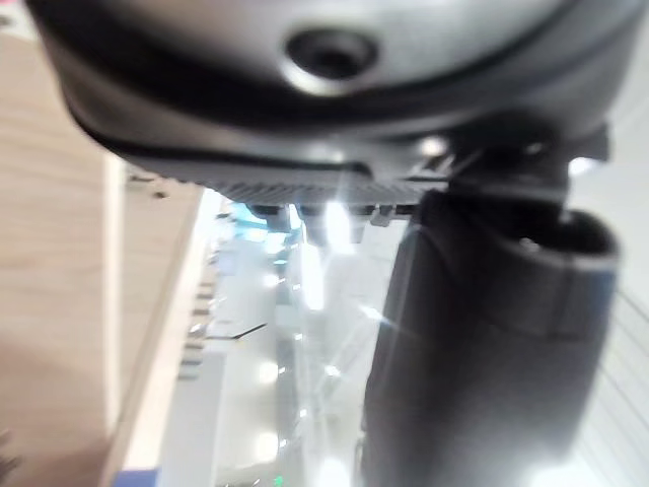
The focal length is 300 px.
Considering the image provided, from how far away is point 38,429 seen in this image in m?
0.289

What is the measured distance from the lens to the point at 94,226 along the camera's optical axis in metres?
0.185

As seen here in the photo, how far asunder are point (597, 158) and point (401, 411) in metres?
0.060

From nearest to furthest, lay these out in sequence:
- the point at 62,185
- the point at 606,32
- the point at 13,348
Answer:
1. the point at 606,32
2. the point at 62,185
3. the point at 13,348

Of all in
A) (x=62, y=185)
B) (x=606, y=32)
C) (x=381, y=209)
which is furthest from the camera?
(x=62, y=185)

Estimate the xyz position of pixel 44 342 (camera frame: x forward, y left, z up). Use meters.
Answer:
(0.229, 0.223, -0.060)

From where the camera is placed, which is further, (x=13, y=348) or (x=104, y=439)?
(x=104, y=439)

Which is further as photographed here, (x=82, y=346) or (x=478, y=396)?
(x=82, y=346)

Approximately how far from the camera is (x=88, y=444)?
1.035 feet

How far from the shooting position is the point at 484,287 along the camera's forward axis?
4.8 cm

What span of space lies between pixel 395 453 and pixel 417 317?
2.9 cm

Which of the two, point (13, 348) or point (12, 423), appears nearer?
point (13, 348)

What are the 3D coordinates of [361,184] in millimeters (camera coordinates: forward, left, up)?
(66, -5, 17)

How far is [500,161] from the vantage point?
52 mm

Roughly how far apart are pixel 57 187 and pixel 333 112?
19.5 cm

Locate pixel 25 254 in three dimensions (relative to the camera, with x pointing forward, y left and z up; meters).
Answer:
(0.186, 0.194, 0.006)

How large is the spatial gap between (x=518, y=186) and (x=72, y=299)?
0.891 feet

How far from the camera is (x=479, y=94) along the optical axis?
1.81 inches

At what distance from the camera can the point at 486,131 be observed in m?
0.050

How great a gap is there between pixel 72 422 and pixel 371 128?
396 mm

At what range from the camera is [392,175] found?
0.063 meters

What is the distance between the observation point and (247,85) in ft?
0.152

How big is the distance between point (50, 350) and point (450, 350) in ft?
1.008
